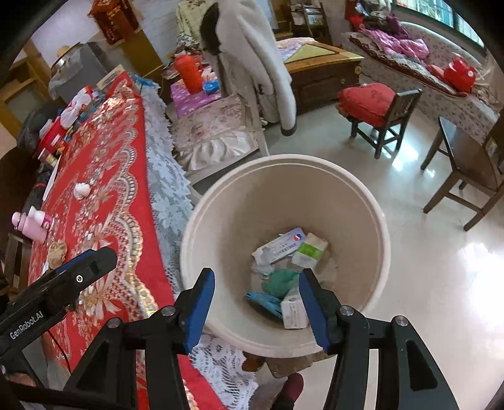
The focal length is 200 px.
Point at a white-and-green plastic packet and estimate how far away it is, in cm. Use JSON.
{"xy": [310, 251], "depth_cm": 39.9}
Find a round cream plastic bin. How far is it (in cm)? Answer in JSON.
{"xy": [383, 252], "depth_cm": 18.2}
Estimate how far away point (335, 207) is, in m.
0.285
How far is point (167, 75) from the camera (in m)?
1.657
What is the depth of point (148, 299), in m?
0.189
